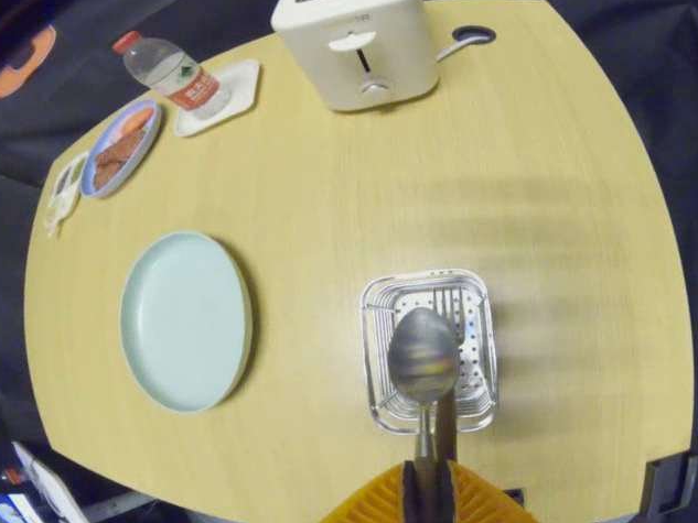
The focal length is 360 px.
what is distance of the spot at 164,194 to the camera
Tell me briefly.
Answer:
Depth: 43.9cm.
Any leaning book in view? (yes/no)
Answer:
No.
Give a pixel on the pale green plate, and its distance along the optical axis in centimeters.
Answer:
185,320, 37.1cm
Depth to the spot at 200,217, please. Tell me briefly.
Answer:
It's roughly 40.5cm from the lens.
